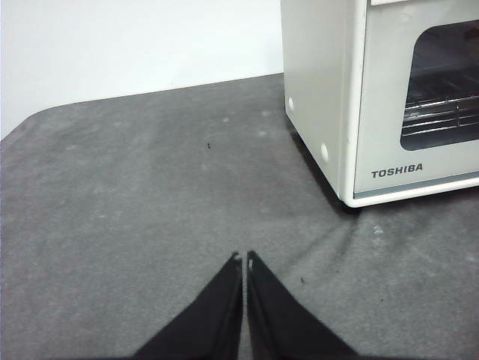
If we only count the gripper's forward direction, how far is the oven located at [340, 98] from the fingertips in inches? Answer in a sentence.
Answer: To be level with the oven located at [340, 98], the gripper must still advance 5.2 in.
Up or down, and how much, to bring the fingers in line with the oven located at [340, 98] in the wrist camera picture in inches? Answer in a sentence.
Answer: In the eye-in-hand camera, the up/down gap between the gripper's aim and the oven located at [340, 98] is 1.6 in up.
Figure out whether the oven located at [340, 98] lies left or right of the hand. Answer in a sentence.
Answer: Relative to the gripper, the oven located at [340, 98] is on the right.
